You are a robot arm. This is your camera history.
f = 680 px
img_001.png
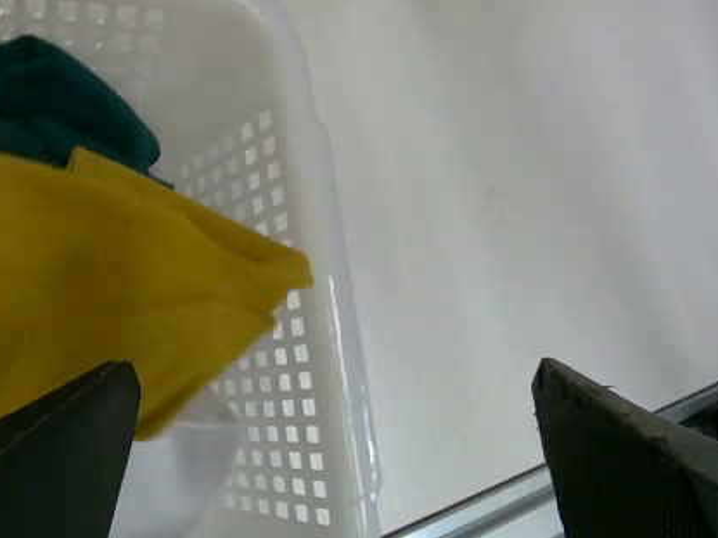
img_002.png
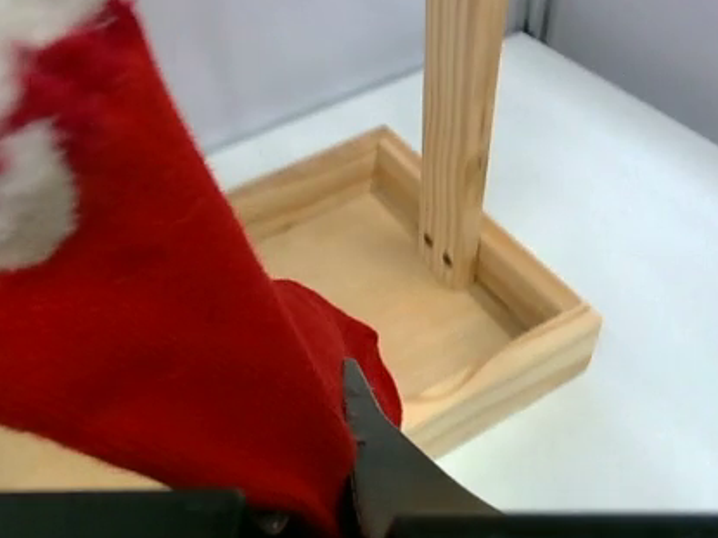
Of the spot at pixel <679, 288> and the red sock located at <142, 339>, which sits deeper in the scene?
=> spot at pixel <679, 288>
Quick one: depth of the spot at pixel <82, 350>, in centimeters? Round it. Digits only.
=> 7
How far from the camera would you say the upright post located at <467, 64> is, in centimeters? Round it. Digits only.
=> 36
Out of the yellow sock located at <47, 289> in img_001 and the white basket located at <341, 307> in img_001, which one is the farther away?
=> white basket
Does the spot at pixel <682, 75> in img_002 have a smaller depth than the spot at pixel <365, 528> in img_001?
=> no
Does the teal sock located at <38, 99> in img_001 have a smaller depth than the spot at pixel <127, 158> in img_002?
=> no
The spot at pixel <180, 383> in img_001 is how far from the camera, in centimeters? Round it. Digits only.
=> 17
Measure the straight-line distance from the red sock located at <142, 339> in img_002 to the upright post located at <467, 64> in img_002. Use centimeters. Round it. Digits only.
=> 32
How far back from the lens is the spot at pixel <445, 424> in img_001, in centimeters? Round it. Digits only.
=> 38
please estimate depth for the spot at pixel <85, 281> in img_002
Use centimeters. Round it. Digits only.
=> 7
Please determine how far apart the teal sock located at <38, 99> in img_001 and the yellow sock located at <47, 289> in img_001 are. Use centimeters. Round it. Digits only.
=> 12
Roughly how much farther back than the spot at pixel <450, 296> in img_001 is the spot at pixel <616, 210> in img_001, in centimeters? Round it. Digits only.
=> 7
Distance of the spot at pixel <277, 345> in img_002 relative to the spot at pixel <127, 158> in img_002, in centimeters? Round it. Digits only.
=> 3
